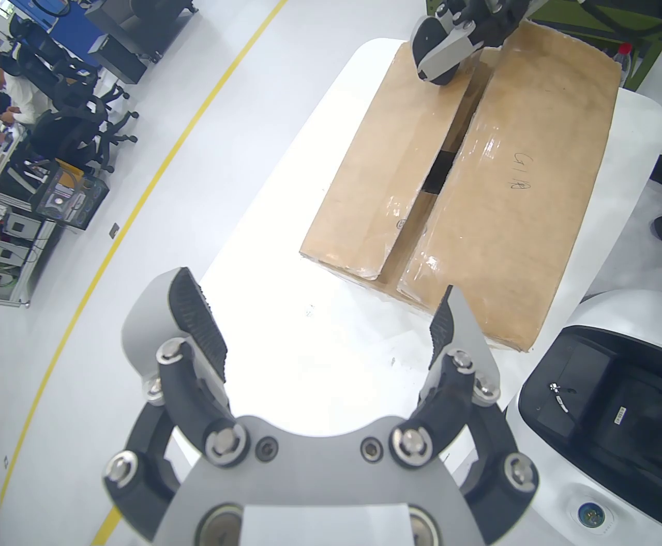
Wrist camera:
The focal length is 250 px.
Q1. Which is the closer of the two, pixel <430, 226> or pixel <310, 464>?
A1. Pixel <310, 464>.

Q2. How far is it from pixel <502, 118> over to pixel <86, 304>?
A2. 266.2 centimetres.

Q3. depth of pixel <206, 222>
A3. 153.6 centimetres.

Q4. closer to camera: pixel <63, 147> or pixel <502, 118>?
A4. Pixel <502, 118>.

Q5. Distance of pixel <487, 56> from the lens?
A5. 25.5 centimetres.

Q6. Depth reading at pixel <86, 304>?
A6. 187.0 centimetres.

